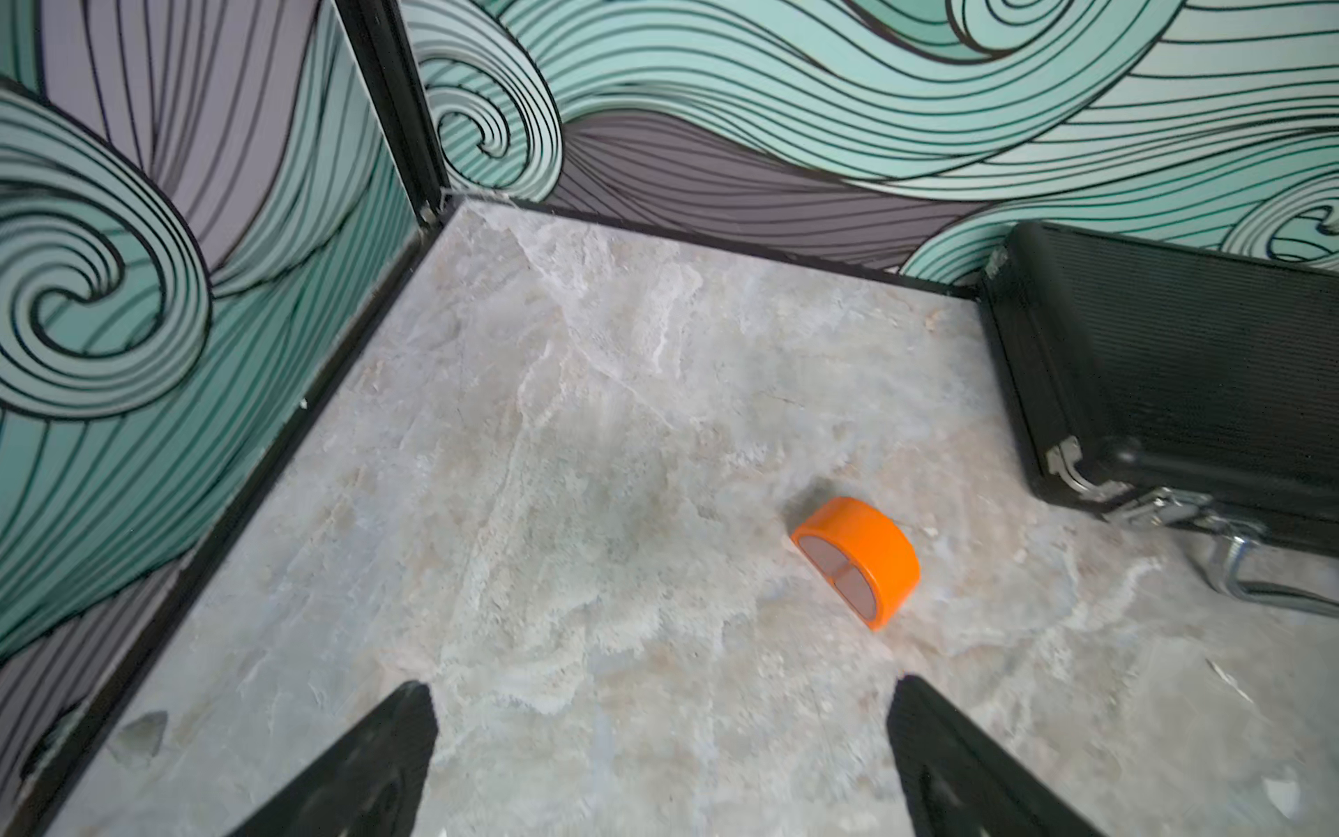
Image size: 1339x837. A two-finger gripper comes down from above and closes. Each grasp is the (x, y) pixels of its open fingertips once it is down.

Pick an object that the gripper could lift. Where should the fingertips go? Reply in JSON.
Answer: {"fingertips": [[787, 505], [920, 617]]}

